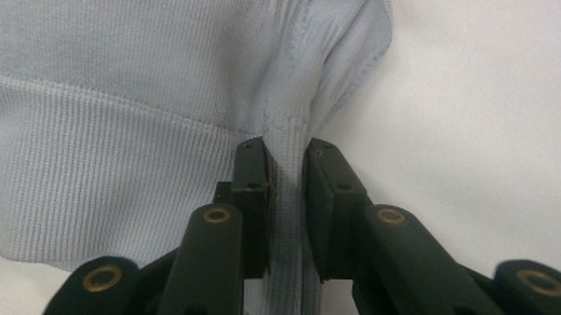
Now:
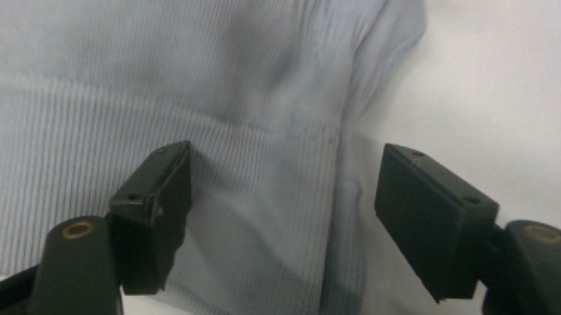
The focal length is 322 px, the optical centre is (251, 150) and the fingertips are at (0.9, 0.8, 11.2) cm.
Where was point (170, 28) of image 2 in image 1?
[167, 37]
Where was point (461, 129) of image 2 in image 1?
[423, 137]
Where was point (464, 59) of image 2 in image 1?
[428, 72]
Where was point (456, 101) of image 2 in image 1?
[420, 111]
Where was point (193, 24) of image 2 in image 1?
[188, 33]
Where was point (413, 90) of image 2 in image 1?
[383, 99]
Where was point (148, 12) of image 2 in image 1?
[146, 22]
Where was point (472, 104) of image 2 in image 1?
[435, 114]
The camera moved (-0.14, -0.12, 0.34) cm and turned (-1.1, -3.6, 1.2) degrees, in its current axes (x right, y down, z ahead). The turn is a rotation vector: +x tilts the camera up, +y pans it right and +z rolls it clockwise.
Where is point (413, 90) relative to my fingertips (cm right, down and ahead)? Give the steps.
In image 1: (383, 99)
Lens distortion: small
Without the rotation = (383, 99) rotated by (1.1, 3.6, -1.2) degrees = (407, 88)
Shift in x = 407 - 413 = -6 px, too small to triangulate
Depth by eye ≈ 12.8 cm
Right of the camera = (x - centre x) × depth / focal length = (413 - 251) × 12.8 / 322 = 6.4 cm
Down from the camera = (y - centre y) × depth / focal length = (90 - 150) × 12.8 / 322 = -2.4 cm
Offset = (right, down, depth) - fingertips = (6.4, -2.4, 12.8) - (0.9, 0.8, 11.2) = (5.5, -3.2, 1.6) cm
Is that point where the fingertips would close? no
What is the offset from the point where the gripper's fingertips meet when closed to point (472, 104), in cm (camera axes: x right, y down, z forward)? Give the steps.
In image 1: (435, 114)
Lens distortion: small
Without the rotation = (435, 114) rotated by (1.1, 3.6, -1.2) degrees = (462, 102)
Shift in x = 462 - 472 = -10 px
Pixels from centre = 462 - 251 = 211 px
Depth = (focal length × move right - pixels from centre × move ahead) / shift = (322 × (-0.14) - 211 × 0.34) / (-10) = (-45.08 - 71.74) / (-10) = -116.82 / (-10) = 11.7 cm
Right of the camera = (x - centre x) × depth / focal length = (472 - 251) × 11.7 / 322 = 8.0 cm
Down from the camera = (y - centre y) × depth / focal length = (104 - 150) × 11.7 / 322 = -1.7 cm
Offset = (right, down, depth) - fingertips = (8.0, -1.7, 11.7) - (0.9, 0.8, 11.2) = (7.1, -2.5, 0.5) cm
Is that point where the fingertips would close? no
